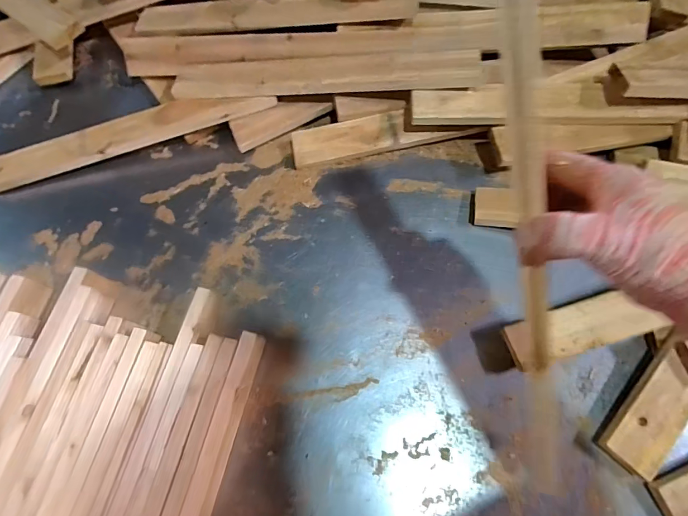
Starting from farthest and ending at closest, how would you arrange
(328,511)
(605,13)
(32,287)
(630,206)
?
(605,13)
(32,287)
(328,511)
(630,206)

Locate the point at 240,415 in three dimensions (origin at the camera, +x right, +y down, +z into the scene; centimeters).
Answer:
(-13.5, 20.6, 52.0)

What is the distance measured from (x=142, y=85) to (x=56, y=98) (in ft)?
0.51

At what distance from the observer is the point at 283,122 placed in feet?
2.19

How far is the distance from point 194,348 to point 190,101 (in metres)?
0.40

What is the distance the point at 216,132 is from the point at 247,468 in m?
0.54

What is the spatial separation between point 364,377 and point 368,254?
0.18 metres

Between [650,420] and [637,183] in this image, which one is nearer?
[637,183]

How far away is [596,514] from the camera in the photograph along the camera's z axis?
0.48 meters

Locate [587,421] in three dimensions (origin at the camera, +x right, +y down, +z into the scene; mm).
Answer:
(314, 211, 512)

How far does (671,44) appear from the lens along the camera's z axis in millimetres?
657

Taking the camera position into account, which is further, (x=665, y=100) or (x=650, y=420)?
(x=665, y=100)

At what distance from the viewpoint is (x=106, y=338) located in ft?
1.65

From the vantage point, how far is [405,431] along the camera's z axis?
0.51m

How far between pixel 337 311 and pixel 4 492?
432 millimetres

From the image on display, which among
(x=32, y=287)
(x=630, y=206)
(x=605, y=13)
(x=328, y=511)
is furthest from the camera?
(x=605, y=13)

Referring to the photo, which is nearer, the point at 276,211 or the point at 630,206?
the point at 630,206

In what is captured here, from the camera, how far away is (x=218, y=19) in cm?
68.9

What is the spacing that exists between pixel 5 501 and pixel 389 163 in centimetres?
66.3

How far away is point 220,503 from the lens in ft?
1.58

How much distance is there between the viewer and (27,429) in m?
0.47

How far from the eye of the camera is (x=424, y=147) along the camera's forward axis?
673 mm

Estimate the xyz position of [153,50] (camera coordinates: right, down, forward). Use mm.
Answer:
(-333, -362, 691)
